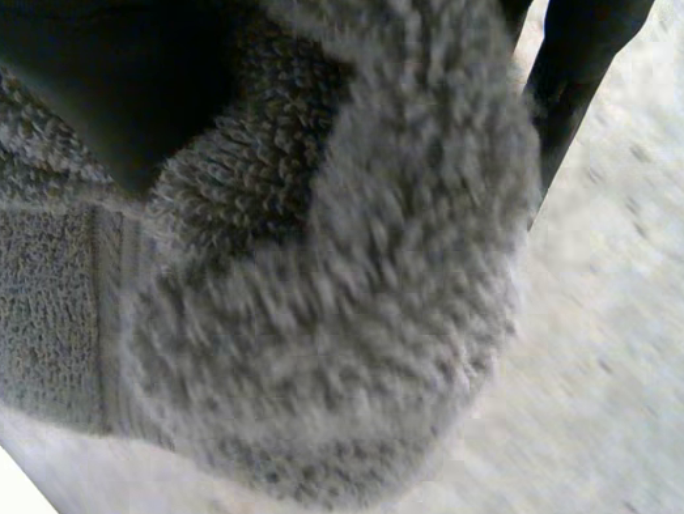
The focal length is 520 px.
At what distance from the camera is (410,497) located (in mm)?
484

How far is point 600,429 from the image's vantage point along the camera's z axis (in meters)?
0.497

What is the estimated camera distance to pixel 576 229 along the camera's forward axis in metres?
0.520

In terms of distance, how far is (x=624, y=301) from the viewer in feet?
1.681

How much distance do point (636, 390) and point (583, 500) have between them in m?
0.116

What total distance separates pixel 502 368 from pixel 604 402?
103 millimetres

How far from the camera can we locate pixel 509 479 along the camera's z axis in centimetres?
48.9

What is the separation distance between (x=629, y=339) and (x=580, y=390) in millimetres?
71

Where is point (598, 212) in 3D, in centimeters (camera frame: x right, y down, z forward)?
(25.9, -4.5, 52.2)

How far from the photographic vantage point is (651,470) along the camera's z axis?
493 millimetres

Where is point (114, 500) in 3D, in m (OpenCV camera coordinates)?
(-0.213, 0.227, 0.479)

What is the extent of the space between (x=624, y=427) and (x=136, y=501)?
1.533ft

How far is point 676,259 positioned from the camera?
0.519m

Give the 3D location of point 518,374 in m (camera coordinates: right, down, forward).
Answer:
(0.170, 0.114, 0.501)

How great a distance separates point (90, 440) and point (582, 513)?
18.41 inches

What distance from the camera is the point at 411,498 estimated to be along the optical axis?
0.484 metres

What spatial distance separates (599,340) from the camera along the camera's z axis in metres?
0.507

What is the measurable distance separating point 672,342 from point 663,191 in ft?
0.498
